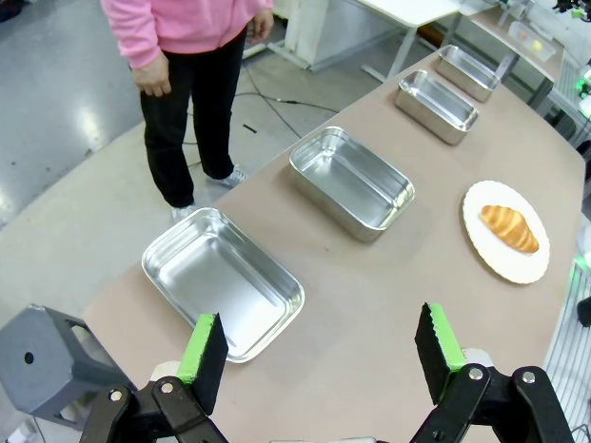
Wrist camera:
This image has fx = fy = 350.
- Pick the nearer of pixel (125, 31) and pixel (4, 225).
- pixel (125, 31)
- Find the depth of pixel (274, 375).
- about 0.40 m
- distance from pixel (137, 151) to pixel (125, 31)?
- about 1.16 m
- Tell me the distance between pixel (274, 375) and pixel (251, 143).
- about 1.54 m
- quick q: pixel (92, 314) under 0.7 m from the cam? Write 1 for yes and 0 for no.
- 1
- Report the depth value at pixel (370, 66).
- about 2.38 m
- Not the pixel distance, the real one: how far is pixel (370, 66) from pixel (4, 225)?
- about 2.60 m
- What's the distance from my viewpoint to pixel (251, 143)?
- about 1.80 m
